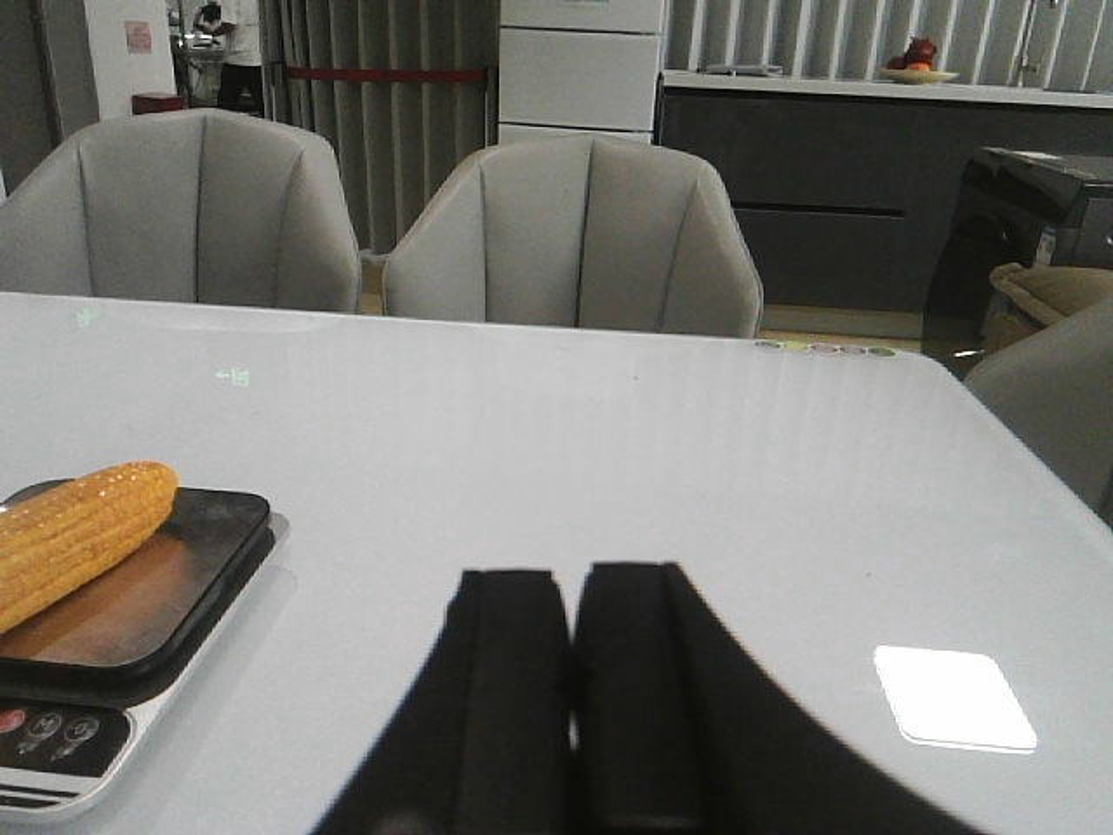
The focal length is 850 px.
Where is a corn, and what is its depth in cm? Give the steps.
Position in the image: (72, 531)
Edge pixels: (50, 489), (100, 573)
Span in the image = sqrt((100 - 50)^2 + (573 - 489)^2) = 98 px
Real span: about 4.3 cm
Distance = focal length * real span / span in the image = 850 * 4.3 / 98 = 37.3 cm
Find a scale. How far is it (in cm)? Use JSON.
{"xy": [98, 665], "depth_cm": 33.7}
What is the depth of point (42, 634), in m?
0.35
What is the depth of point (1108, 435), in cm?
72.8
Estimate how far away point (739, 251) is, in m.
1.04
